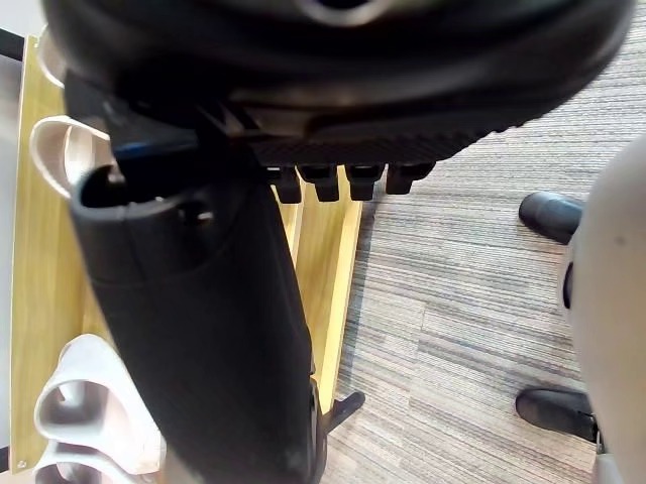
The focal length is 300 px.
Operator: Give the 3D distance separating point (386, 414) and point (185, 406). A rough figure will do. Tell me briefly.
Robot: ~26 inches
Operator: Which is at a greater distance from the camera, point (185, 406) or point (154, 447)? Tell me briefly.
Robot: point (154, 447)
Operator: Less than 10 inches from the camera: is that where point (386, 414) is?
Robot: No
